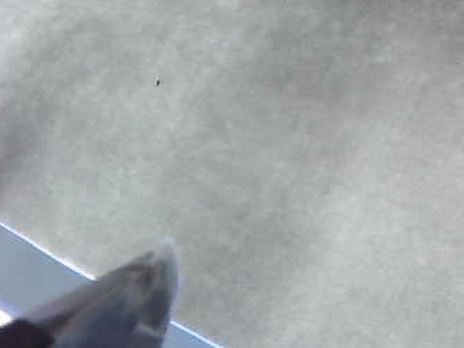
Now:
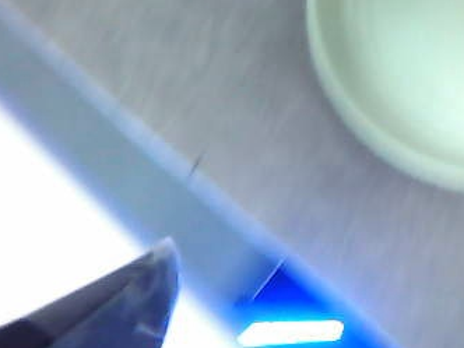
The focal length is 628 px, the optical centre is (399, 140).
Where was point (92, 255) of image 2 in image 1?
out of view
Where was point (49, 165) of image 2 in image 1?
[1, 311]
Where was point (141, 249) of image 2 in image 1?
out of view
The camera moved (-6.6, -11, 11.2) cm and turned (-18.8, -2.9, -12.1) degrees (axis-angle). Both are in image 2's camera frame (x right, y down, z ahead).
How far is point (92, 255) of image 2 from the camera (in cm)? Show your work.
Match in image 1: out of view, so can't triangulate
Estimated depth ≈ 36.3 cm
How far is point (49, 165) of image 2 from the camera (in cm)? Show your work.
Match in image 1: (1, 311)
Lens distortion: small
Without the rotation = (1, 311) rotated by (18.8, 2.9, 12.1) degrees = (44, 21)
Disparity in y = 21 − 165 = -144 px
Pixels from centre = 21 − 140 = -119 px
Depth = (focal length × move down − pixels from centre × move ahead) / disparity = (628 × (-11) − (-119) × 11.2) / (-144) = (-6908 − (-1332.8)) / (-144) = -5575.2 / (-144) = 38.7 cm
